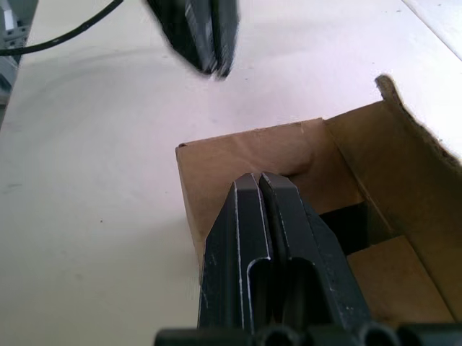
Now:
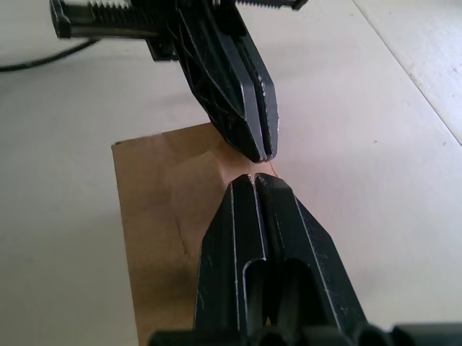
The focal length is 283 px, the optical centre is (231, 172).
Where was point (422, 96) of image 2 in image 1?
out of view
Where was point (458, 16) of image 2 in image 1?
out of view
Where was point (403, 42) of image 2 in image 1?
[455, 31]
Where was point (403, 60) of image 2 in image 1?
[458, 50]
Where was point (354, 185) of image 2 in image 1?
hidden
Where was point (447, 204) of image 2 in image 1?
out of view
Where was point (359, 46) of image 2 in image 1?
[405, 38]
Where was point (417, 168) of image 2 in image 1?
out of view
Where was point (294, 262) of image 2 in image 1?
on the gripper
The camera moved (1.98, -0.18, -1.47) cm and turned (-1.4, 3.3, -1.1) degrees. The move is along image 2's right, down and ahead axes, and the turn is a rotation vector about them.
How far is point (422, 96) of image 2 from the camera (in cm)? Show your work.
Same point in image 1: out of view, so can't triangulate
Depth ~ 23.4 cm
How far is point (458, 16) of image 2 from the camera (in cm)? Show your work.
Same point in image 1: out of view, so can't triangulate
Depth ~ 29.1 cm
